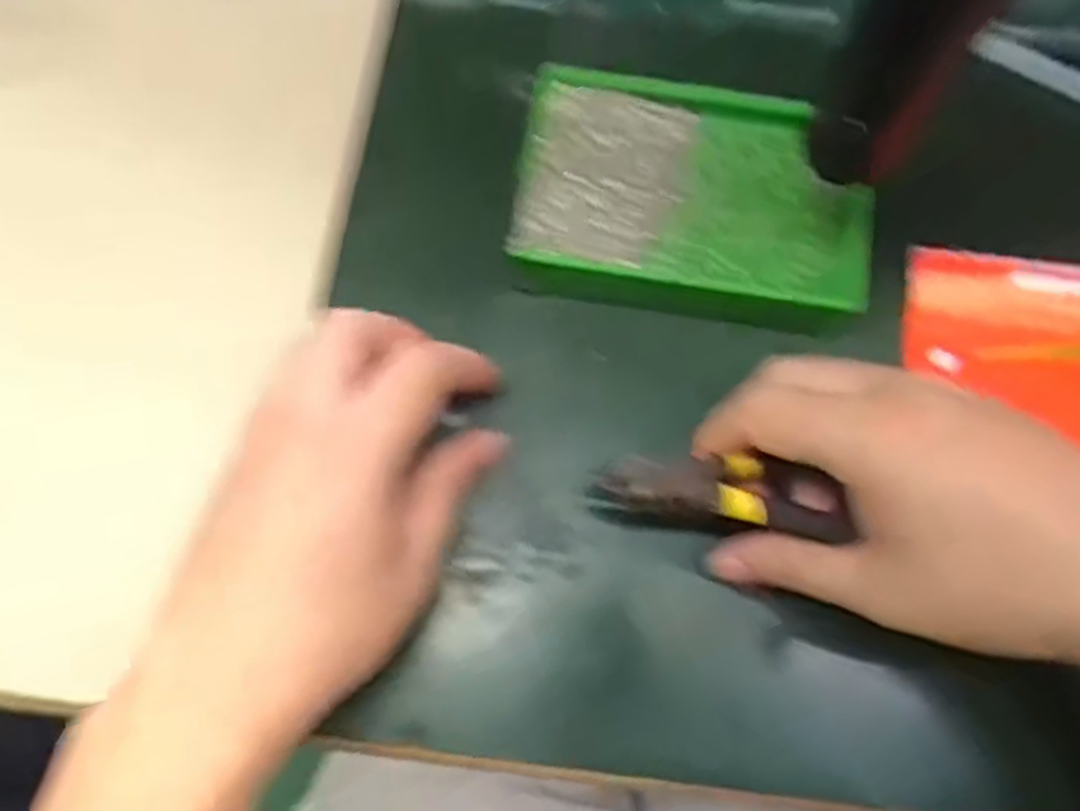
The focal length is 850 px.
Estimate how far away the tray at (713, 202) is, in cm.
34.3
